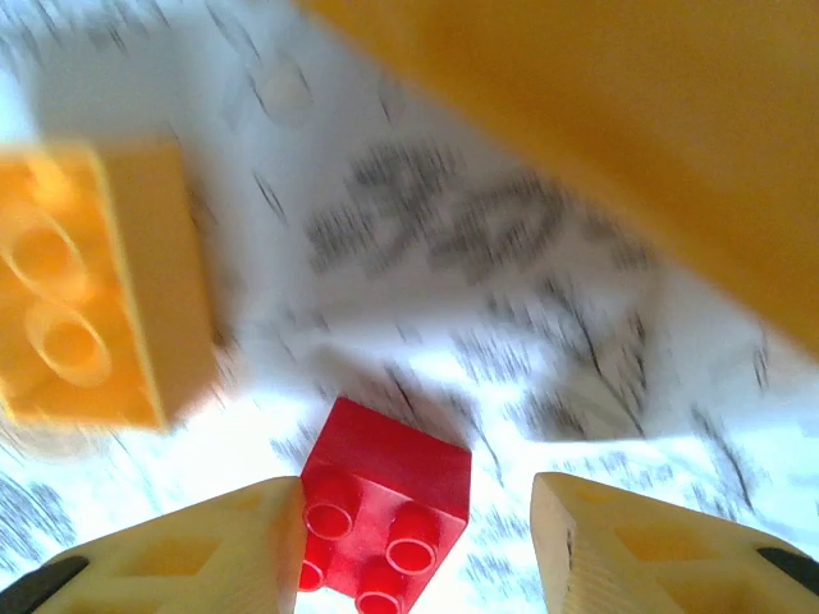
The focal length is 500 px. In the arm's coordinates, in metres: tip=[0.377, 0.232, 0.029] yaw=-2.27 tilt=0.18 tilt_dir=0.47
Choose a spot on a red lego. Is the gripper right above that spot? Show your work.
Red lego: pixel (384, 512)
Spot straight below the gripper: (419, 496)
Error right in the picture ≈ -0.007 m
Error up in the picture ≈ -0.003 m
Picture right, in the arm's axes = (cos(yaw), sin(yaw)) = (cos(-2.27), sin(-2.27)) = (-0.644, -0.765)
Picture up, in the arm's axes = (-sin(yaw), cos(yaw)) = (0.765, -0.644)
Move = error right · picture right + error up · picture up = -0.007 · (-0.644, -0.765) + (-0.003) · (0.765, -0.644) = (0.002, 0.007) m
Target = tip + move = (0.377, 0.232) + (0.002, 0.007) = (0.379, 0.239) m
Distance to move = √(0.002² + 0.007²) = 0.007 m
Lined up (within 0.02 m)? 0.007 < 0.02, so yes
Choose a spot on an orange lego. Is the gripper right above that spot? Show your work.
Orange lego: pixel (88, 301)
Spot straight below the gripper: (419, 496)
Error right in the picture ≈ -0.053 m
Error up in the picture ≈ 0.040 m
Picture right, in the arm's axes = (cos(yaw), sin(yaw)) = (cos(-2.27), sin(-2.27)) = (-0.644, -0.765)
Picture up, in the arm's axes = (-sin(yaw), cos(yaw)) = (0.765, -0.644)
Move = error right · picture right + error up · picture up = -0.053 · (-0.644, -0.765) + 0.040 · (0.765, -0.644) = (0.065, 0.015) m
Target = tip + move = (0.377, 0.232) + (0.065, 0.015) = (0.442, 0.247) m
Distance to move = √(0.065² + 0.015²) = 0.067 m
Lined up (within 0.02 m)? 0.067 ≥ 0.02, so no
